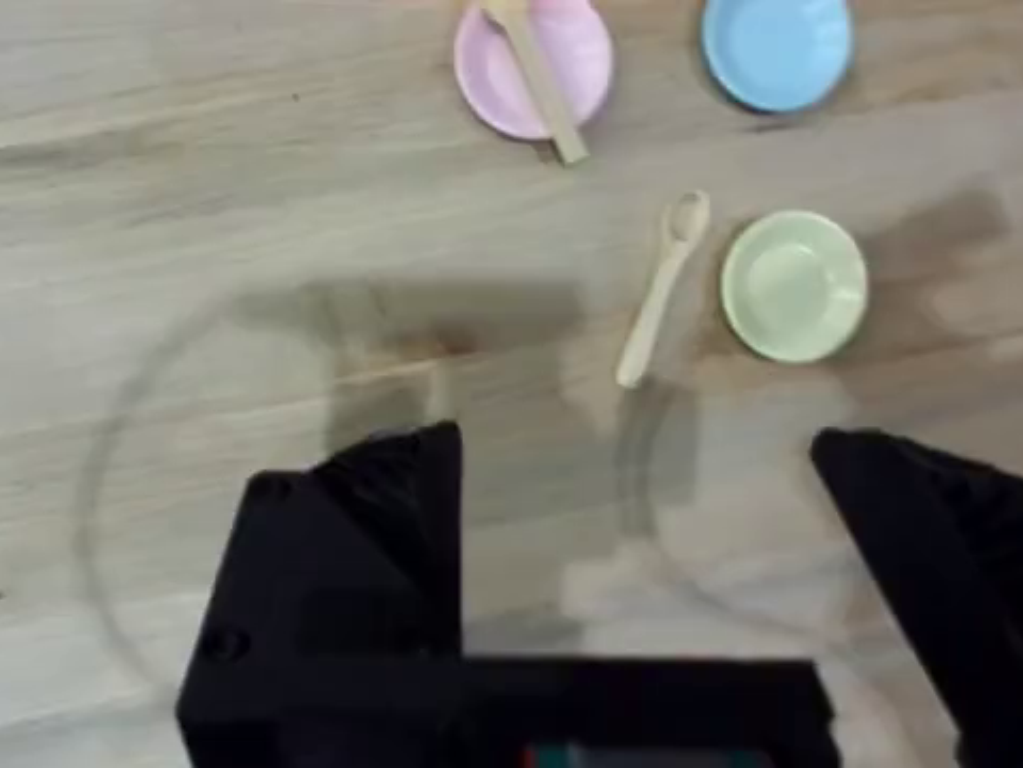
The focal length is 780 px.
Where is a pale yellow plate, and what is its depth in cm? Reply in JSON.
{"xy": [796, 276], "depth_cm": 41.2}
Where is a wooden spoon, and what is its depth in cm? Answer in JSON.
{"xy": [691, 212], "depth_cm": 40.8}
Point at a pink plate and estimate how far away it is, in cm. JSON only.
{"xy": [572, 33], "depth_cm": 39.1}
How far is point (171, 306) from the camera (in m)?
0.38
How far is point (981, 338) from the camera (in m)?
0.43
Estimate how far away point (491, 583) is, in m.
0.40
